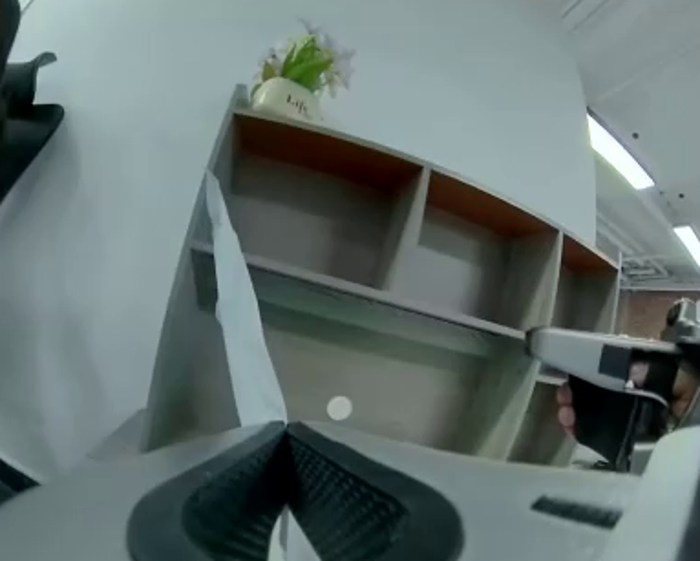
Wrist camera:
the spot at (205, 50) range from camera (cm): 47
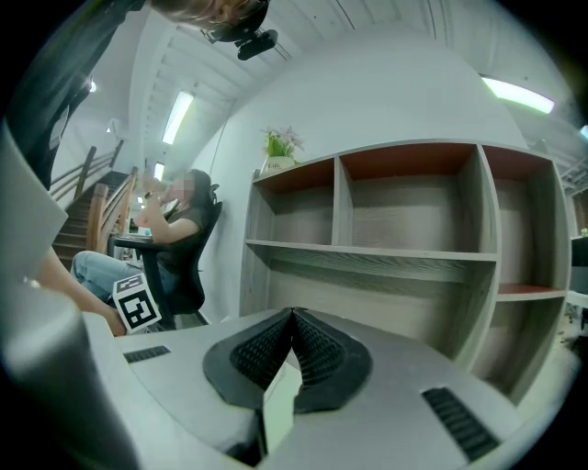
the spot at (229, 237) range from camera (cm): 79
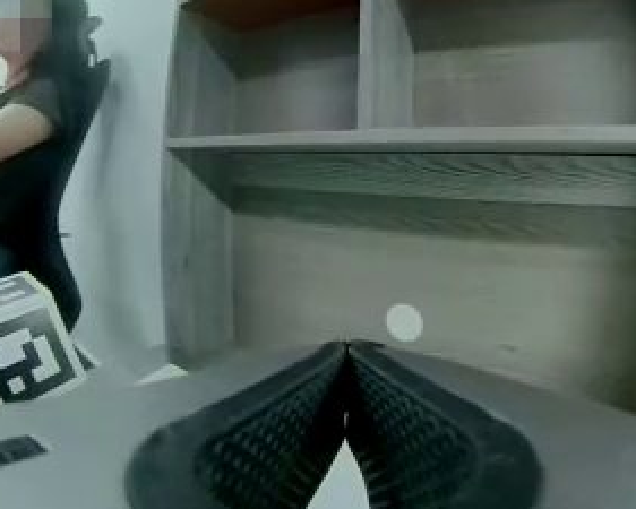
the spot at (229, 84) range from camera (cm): 51
